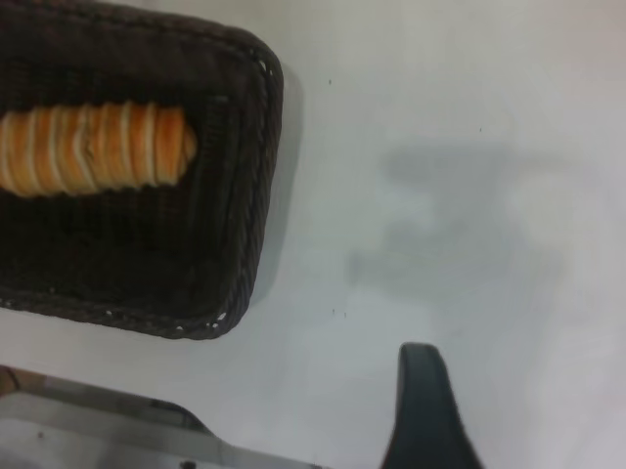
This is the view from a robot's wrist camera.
Are the camera and the spot at pixel (564, 227) less than 590 millimetres apart? True or false? true
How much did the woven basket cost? Can't tell from the photo.
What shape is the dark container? It looks rectangular with rounded corners.
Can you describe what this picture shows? A dark woven basket holding a ridged, orange-brown pastry-like item sits on a white surface, with a blurry dark gripper finger at the bottom edge.
